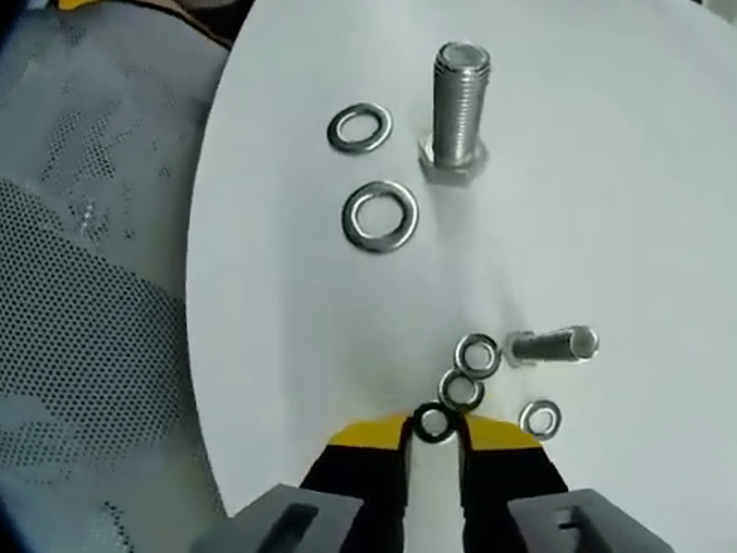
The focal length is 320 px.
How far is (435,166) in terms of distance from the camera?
142 mm

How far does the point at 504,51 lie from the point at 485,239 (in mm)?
150

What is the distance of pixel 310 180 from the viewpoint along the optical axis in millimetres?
162

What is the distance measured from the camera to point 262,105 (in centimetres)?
18.8

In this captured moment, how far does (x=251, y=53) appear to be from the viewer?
8.43 inches

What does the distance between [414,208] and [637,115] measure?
0.17 metres

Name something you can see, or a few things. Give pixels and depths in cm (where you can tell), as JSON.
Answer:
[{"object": "smaller bolt", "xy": [550, 345], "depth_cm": 7.7}, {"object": "grey mesh chair", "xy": [57, 308]}, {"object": "white table", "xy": [670, 174], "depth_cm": 12.2}, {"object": "large threaded stud", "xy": [461, 103], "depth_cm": 9.8}, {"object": "small dark washer", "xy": [435, 422], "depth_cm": 12.1}]

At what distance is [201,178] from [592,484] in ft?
0.93

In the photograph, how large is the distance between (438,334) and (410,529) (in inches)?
3.75

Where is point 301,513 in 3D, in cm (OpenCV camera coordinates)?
(-1.9, 5.5, 5.8)

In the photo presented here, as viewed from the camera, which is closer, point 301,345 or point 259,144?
point 301,345

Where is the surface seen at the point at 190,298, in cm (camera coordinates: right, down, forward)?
(-10.3, 1.2, 16.1)

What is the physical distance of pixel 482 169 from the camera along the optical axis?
14.5 cm

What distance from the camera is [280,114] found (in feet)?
0.59

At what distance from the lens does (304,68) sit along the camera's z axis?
191 mm

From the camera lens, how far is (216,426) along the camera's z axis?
0.14m

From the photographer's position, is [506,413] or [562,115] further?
[562,115]

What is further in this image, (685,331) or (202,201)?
(202,201)
